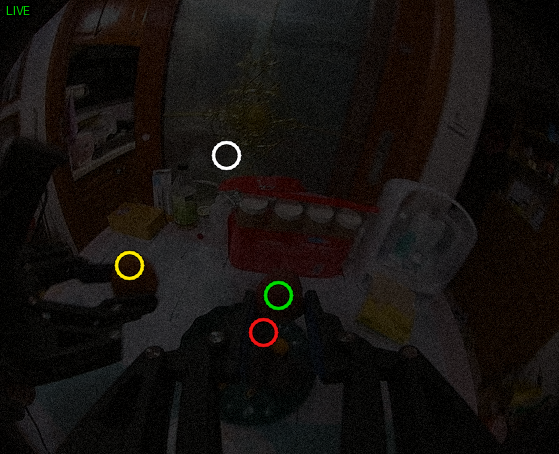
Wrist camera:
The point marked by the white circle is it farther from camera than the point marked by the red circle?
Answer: Yes.
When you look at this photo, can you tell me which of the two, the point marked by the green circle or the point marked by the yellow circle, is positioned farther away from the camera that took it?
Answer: The point marked by the yellow circle.
